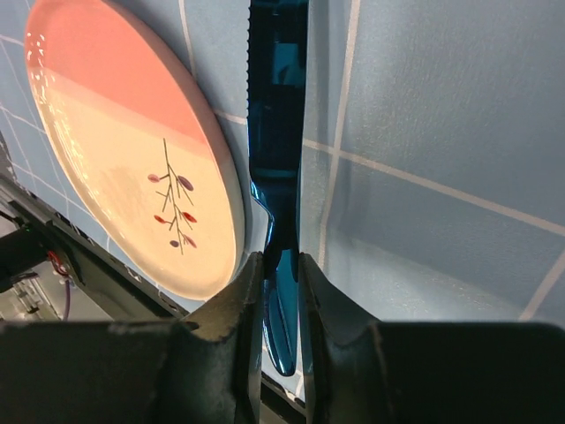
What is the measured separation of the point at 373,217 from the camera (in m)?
0.140

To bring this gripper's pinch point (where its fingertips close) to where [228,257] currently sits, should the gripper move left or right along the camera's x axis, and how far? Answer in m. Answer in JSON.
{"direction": "left", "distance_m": 0.034}

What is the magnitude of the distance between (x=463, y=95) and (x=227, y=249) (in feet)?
0.496

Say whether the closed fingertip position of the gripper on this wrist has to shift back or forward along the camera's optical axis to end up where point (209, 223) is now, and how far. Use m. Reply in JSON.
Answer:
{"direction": "forward", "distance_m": 0.060}

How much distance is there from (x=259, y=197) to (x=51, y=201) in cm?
40.6

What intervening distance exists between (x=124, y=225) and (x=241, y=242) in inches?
6.09

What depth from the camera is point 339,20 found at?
112mm

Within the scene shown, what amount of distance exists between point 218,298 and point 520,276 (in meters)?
0.099

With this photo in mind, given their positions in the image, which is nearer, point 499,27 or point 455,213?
point 499,27

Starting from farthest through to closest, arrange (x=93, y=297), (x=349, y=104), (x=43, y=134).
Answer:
(x=93, y=297) → (x=43, y=134) → (x=349, y=104)

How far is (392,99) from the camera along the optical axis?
0.372ft

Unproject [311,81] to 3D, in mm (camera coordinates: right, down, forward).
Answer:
(9, -50, 128)

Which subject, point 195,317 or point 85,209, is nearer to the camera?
point 195,317

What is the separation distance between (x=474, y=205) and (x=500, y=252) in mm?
19

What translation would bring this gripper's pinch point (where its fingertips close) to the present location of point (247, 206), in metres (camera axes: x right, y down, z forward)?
(-0.019, -0.024, 0.038)

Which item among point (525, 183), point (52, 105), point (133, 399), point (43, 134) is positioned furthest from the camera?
point (43, 134)

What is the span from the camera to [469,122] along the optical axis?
10.3 centimetres

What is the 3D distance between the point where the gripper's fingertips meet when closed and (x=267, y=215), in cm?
3.7

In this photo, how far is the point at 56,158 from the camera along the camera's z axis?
0.345 m

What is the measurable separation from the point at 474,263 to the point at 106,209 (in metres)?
0.293

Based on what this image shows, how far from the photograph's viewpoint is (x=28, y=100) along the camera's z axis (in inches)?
12.44

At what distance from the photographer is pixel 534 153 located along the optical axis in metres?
0.096

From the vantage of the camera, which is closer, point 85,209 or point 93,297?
point 85,209

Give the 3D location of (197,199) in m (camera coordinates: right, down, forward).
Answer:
(-0.052, -0.010, 0.204)

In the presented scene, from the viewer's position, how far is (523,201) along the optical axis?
10.4cm

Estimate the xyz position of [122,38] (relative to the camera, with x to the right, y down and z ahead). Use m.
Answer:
(-0.083, -0.090, 0.174)

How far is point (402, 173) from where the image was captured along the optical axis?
124mm
